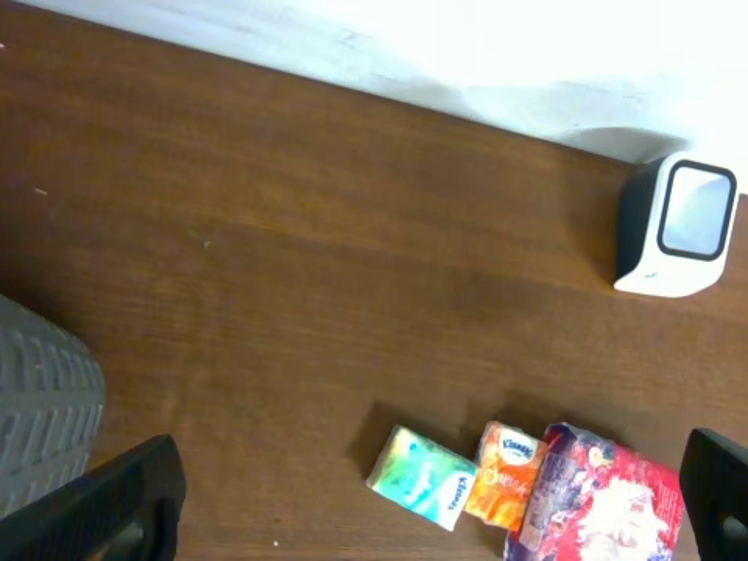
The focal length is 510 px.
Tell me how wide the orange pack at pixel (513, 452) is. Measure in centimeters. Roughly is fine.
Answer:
Roughly 5 centimetres.
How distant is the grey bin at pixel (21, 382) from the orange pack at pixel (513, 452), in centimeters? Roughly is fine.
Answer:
Roughly 34 centimetres.
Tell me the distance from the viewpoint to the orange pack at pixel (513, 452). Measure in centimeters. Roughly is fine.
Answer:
Roughly 42 centimetres.
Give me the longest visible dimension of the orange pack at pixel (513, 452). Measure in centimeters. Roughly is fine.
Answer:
Roughly 8 centimetres.
